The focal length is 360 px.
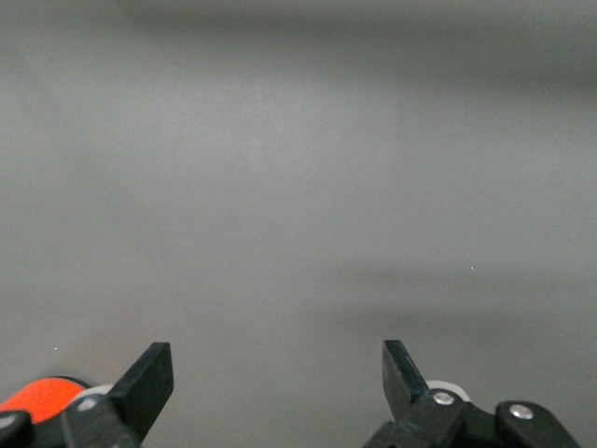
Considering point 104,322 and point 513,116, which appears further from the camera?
point 104,322

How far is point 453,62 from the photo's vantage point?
0.525 metres

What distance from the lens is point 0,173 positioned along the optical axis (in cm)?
60.1

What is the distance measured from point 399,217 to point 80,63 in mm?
558

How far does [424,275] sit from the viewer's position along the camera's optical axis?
570 millimetres

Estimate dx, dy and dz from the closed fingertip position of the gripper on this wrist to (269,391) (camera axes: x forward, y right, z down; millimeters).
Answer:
(453, -45, 218)

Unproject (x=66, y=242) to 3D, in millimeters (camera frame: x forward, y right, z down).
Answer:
(609, -399, 24)

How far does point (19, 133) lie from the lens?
589mm

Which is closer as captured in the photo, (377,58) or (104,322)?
(377,58)

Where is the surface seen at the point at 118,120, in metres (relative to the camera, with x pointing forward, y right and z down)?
(0.574, -0.292, -0.171)

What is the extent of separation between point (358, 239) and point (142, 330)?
1.317 feet

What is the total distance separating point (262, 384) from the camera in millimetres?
617

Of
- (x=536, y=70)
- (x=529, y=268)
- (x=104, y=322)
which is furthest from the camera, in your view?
(x=104, y=322)

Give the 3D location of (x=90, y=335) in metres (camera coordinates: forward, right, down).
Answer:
(0.629, -0.371, 0.189)

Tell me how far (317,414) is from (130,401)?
0.571 meters

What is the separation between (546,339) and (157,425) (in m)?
0.675

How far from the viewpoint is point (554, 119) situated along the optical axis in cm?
52.4

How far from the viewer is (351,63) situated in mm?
536

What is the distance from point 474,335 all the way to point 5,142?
83.0 cm

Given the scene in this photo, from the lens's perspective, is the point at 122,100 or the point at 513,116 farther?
the point at 122,100

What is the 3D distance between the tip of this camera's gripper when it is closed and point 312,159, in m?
0.430

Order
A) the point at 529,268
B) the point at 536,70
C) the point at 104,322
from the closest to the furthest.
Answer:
the point at 536,70 < the point at 529,268 < the point at 104,322

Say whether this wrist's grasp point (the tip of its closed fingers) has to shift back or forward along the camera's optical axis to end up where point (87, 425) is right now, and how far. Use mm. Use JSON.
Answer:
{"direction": "back", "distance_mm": 67}

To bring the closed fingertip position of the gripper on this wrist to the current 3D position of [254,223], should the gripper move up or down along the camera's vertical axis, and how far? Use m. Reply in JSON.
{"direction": "up", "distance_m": 0.069}

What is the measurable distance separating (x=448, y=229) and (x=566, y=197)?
0.587 ft

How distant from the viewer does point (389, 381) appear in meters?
0.144

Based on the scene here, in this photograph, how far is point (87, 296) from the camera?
0.620m
